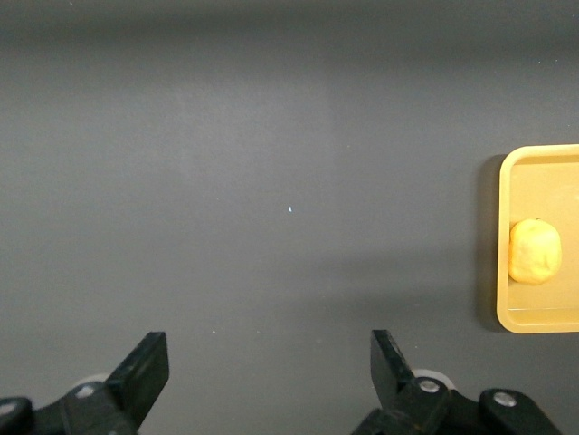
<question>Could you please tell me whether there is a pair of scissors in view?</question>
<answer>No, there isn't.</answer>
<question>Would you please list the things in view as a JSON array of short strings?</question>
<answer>["yellow tray", "rounded yellow object", "black gripper fingers"]</answer>
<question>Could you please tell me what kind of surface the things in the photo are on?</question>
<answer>A plain, dark grey surface</answer>
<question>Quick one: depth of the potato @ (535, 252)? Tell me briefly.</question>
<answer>Around 46.3 centimetres.</answer>
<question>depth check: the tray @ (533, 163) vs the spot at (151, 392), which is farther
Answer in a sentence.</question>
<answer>That would be the tray @ (533, 163).</answer>
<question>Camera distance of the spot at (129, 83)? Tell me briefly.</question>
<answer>Roughly 49.6 centimetres.</answer>
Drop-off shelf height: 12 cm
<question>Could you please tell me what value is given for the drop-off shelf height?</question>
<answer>The drop-off shelf height is given as 12 cm.</answer>
